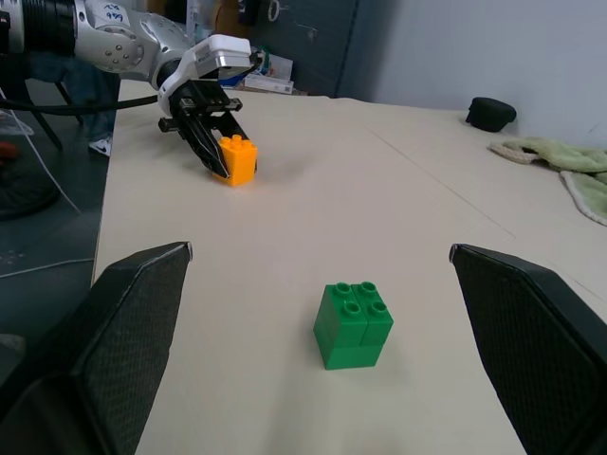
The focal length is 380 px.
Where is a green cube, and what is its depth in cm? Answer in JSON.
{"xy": [352, 326], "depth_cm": 19.3}
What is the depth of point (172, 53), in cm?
38.3
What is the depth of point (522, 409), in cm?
7.0
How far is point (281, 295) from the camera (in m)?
0.250
